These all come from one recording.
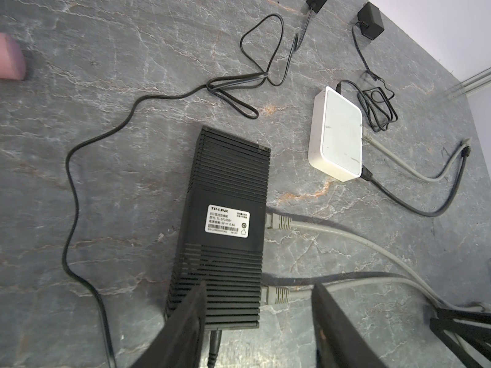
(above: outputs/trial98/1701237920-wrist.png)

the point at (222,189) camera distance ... 17.0 centimeters
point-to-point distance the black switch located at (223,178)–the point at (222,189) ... 0.9 centimeters
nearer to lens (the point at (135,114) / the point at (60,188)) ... the point at (60,188)
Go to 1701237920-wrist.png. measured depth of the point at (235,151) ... 18.2 centimeters
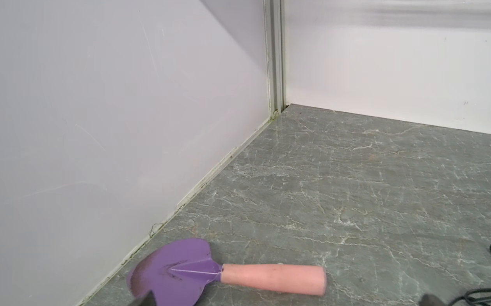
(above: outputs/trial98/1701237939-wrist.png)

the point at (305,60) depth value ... 60.0 centimeters
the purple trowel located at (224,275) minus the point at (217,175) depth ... -18.1 centimeters
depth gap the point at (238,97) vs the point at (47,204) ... 25.5 centimeters
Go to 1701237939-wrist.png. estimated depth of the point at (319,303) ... 24.4 centimeters
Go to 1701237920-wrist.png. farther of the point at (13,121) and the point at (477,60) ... the point at (477,60)
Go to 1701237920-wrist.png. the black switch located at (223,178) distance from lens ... 17.3 centimeters
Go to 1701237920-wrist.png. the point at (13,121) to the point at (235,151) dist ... 15.4 centimeters
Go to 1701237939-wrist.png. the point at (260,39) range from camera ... 58.2 centimeters
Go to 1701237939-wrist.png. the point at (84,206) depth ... 32.6 centimeters
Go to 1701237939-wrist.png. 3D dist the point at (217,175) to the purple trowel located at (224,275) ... 19.8 centimeters
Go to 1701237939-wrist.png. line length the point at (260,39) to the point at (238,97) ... 13.6 centimeters
